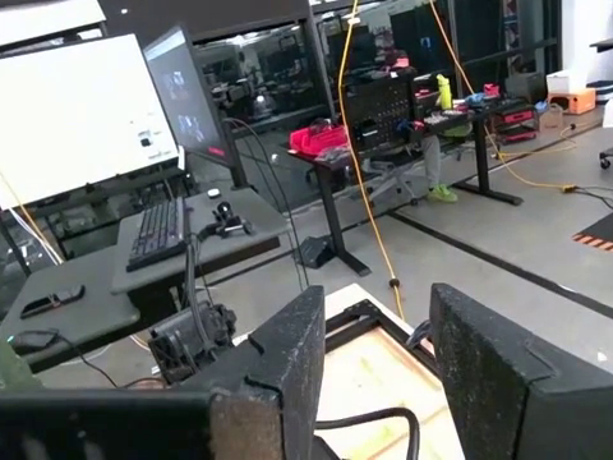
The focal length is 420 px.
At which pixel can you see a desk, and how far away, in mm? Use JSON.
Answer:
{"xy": [169, 265], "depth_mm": 1046}

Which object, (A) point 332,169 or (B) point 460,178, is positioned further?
(B) point 460,178

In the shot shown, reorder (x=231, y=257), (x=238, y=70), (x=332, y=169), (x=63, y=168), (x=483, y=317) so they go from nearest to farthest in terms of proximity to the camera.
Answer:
(x=483, y=317) < (x=231, y=257) < (x=332, y=169) < (x=63, y=168) < (x=238, y=70)

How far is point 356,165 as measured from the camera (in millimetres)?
2583

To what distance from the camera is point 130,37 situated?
9.590 ft

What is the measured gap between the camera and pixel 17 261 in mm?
3409

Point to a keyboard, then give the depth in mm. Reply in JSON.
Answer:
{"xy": [160, 229], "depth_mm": 1217}

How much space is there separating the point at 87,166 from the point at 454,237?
2.691m

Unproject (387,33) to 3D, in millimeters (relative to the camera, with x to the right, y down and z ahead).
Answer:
(847, -2038, 4235)

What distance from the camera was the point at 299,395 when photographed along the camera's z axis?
0.234ft

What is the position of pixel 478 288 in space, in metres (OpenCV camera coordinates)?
(1.005, 0.340, 2.341)

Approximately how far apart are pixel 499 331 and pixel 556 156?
182.95 inches

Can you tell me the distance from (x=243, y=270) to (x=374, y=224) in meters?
1.133

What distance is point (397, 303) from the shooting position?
7.872ft

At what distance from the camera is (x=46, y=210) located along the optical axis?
10.314ft

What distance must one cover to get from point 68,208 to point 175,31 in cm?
266.7

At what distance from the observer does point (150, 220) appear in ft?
4.335

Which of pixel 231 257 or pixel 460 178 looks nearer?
pixel 231 257

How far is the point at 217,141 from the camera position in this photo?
102.5 cm
